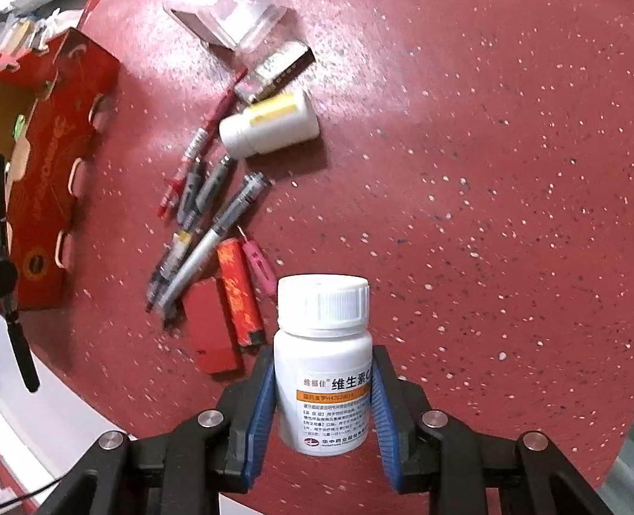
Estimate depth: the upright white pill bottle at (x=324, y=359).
Depth: 9.5 centimetres.
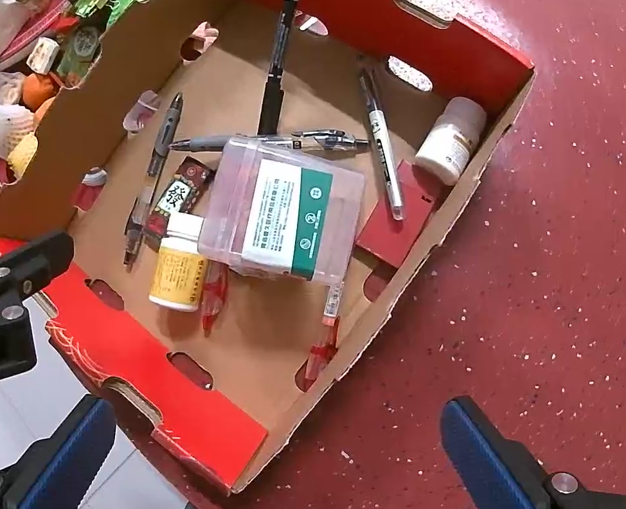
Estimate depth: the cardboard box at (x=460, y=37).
Depth: 20.1 centimetres.
